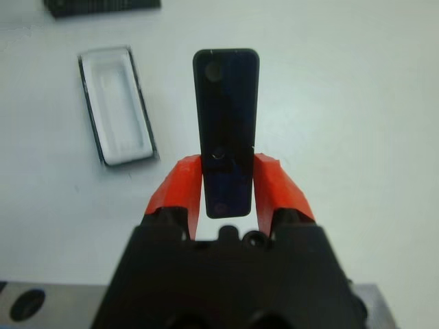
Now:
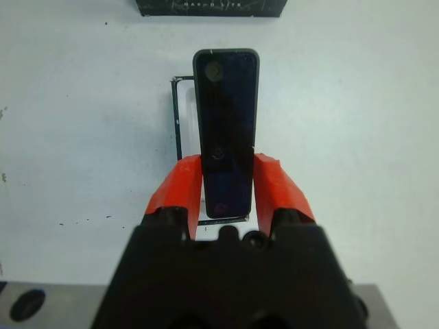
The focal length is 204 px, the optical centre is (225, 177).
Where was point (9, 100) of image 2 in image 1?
out of view
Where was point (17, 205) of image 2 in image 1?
out of view
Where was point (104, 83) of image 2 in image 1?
[30, 77]
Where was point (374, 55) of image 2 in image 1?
[240, 29]
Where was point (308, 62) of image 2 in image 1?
[190, 40]
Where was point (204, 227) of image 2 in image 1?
[129, 175]
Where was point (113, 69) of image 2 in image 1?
[36, 66]
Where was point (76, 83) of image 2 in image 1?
[8, 81]
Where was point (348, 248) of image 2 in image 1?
hidden
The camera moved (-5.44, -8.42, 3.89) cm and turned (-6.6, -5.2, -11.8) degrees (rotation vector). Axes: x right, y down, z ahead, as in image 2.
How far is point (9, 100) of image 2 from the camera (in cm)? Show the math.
Match in image 1: out of view, so can't triangulate
Depth ≈ 15.3 cm
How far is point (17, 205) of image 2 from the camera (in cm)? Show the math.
Match in image 1: out of view, so can't triangulate
Depth ≈ 15.6 cm
